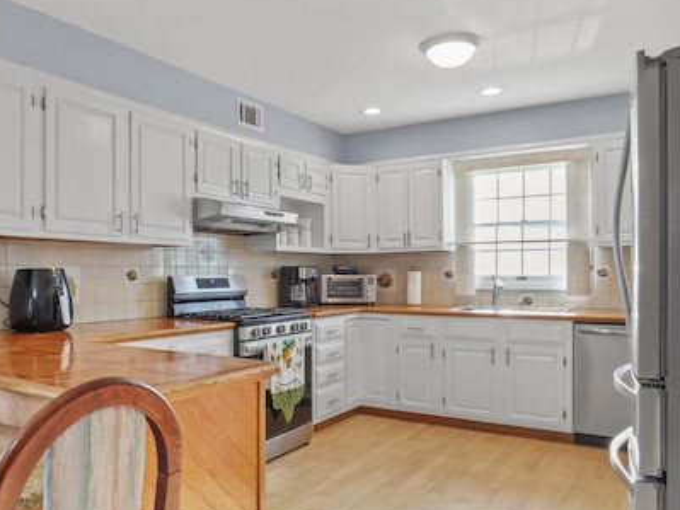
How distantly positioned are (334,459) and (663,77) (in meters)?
2.66

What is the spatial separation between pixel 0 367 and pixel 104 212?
4.69 ft

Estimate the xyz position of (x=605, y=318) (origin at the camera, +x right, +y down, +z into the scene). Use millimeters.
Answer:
(1686, 412, 3815)

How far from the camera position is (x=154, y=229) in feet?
10.4

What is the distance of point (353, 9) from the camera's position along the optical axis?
9.30 ft

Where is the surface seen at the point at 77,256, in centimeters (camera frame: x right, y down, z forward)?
(-148, 1, 309)

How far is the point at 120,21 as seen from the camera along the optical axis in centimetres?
287

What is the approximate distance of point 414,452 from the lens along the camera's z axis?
3.64m

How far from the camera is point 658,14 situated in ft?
9.89

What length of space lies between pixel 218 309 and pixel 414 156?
223cm

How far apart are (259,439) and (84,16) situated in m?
2.28

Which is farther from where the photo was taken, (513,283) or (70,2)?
(513,283)

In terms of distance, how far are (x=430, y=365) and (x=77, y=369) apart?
10.3 feet

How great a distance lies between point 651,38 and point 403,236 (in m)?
2.18

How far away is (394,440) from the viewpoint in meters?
3.89

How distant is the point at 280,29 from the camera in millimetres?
3028

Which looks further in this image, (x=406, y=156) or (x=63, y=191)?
(x=406, y=156)

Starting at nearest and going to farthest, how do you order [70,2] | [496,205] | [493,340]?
[70,2] < [493,340] < [496,205]

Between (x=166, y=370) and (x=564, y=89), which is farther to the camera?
(x=564, y=89)

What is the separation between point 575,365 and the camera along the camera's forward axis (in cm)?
393

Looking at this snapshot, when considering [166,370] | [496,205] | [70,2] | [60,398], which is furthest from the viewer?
[496,205]

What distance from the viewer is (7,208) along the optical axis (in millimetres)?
2451

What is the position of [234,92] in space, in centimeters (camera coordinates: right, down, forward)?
(-75, -112, 398)
